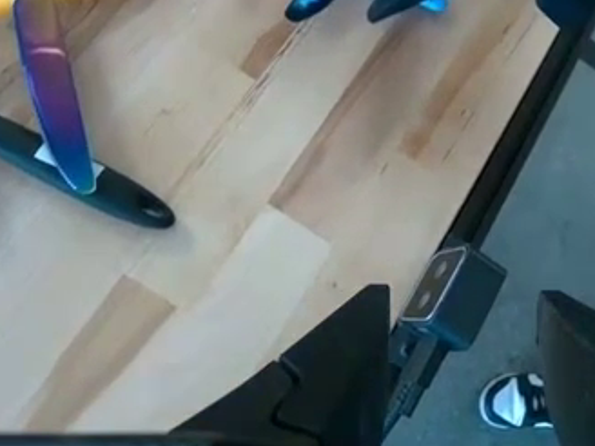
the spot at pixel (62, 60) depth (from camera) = 12 in
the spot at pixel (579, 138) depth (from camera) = 52 in
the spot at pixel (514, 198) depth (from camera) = 49 in
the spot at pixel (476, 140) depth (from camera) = 14 in
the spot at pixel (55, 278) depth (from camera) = 12 in
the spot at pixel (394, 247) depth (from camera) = 13 in
